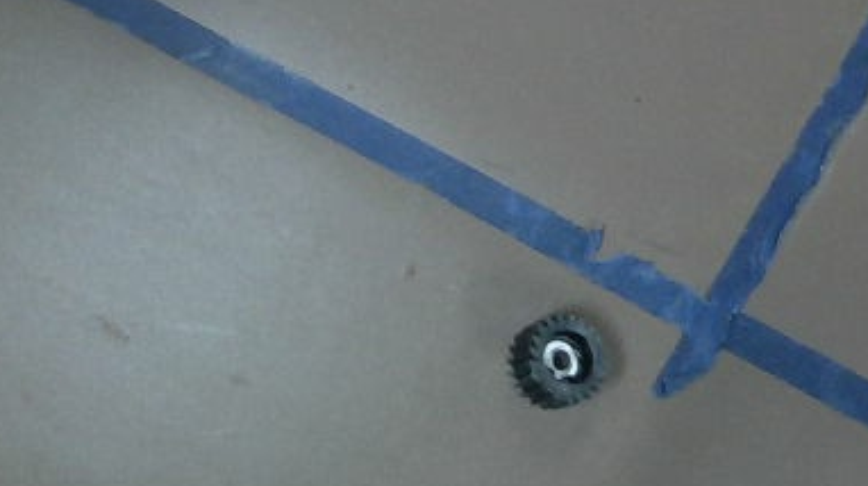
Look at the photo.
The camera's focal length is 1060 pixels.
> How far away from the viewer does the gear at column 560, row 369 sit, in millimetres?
From the viewpoint of this photo, the gear at column 560, row 369 is 258 millimetres away.
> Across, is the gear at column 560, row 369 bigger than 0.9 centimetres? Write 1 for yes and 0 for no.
1
